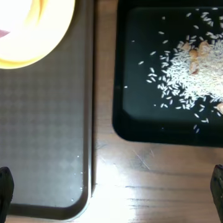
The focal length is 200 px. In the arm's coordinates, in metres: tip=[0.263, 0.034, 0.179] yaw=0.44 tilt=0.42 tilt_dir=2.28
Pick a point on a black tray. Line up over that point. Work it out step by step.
Black tray: at (171, 131)
Going straight down, the gripper lands at: (123, 135)
Error right in the picture ≈ 0.064 m
Error up in the picture ≈ 0.003 m
Picture right, in the arm's axes = (cos(yaw), sin(yaw)) = (cos(0.44), sin(0.44)) = (0.905, 0.426)
Picture up, in the arm's axes = (-sin(yaw), cos(yaw)) = (-0.426, 0.905)
Move = error right × picture right + error up × picture up = 0.064 × (0.905, 0.426) + 0.003 × (-0.426, 0.905) = (0.057, 0.030) m
New position = tip + move = (0.263, 0.034) + (0.057, 0.030) = (0.320, 0.064) m
Distance to move = √(0.057² + 0.030²) = 0.064 m
Lined up to begin with (within 0.02 m)? 0.064 ≥ 0.02, so no
